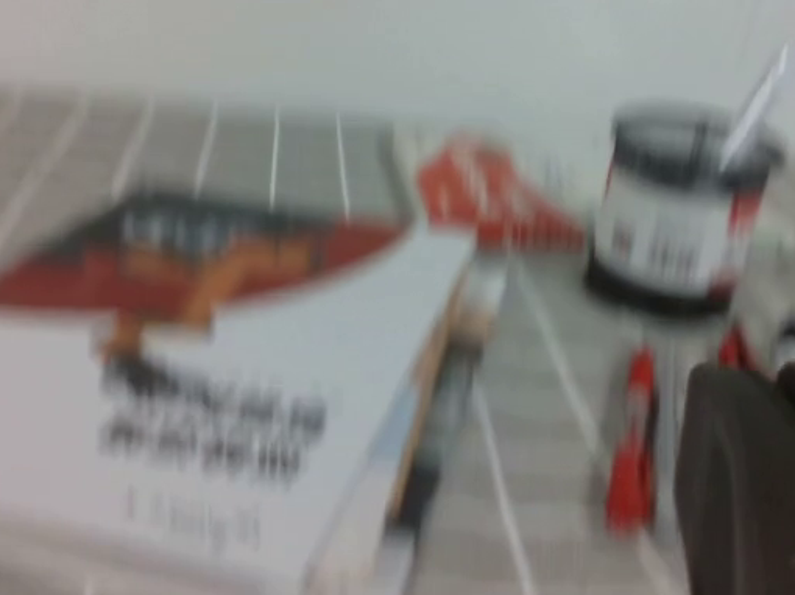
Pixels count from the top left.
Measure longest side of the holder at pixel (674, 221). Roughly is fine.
5 in
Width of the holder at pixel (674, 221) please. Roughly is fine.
3 in
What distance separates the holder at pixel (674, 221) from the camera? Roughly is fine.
19 in
